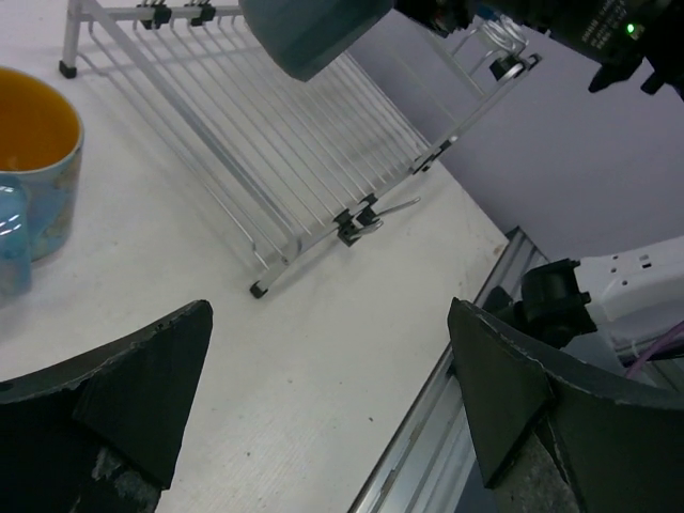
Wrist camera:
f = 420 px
Pixel (x=280, y=379) — depth (cm)?
38.5
Pixel (x=375, y=442) — depth (cm)?
40.7
Pixel (x=51, y=95) — depth (cm)?
27.1
Pixel (x=640, y=37) — depth (cm)?
23.6
Pixel (x=486, y=330) — depth (cm)?
11.2
Pixel (x=134, y=372) — depth (cm)?
9.4
For this image, determine the depth of pixel (x=438, y=185). Measure in cm.
71.3
Straight-line distance, pixel (x=486, y=330) to pixel (x=438, y=185) (cm)?
63.0
